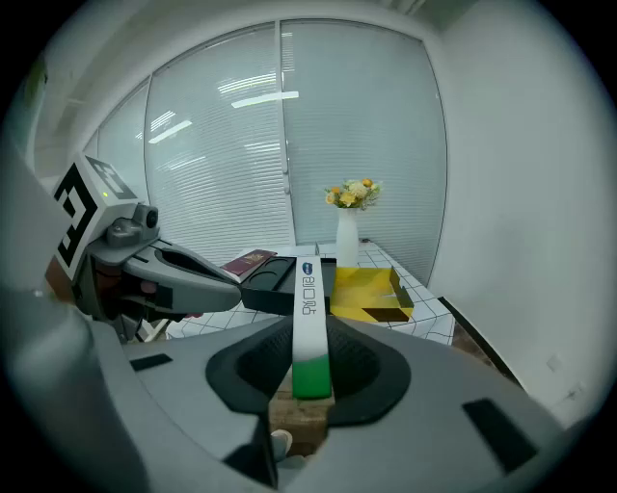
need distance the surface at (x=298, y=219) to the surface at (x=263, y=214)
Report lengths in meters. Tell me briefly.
The surface at (x=263, y=214) lies at a distance from the surface at (x=298, y=219) of about 0.212 meters.
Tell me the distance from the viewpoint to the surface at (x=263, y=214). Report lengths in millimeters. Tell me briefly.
The surface at (x=263, y=214) is at a depth of 843 millimeters.
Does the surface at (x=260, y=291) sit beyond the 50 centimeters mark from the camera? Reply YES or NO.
NO
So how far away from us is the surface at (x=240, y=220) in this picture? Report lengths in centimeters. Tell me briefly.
The camera is separated from the surface at (x=240, y=220) by 85.1 centimeters.
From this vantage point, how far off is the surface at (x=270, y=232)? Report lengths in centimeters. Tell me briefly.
Measured from the camera, the surface at (x=270, y=232) is 87.8 centimeters away.
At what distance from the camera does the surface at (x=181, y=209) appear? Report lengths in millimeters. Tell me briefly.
The range from the camera to the surface at (x=181, y=209) is 813 millimeters.
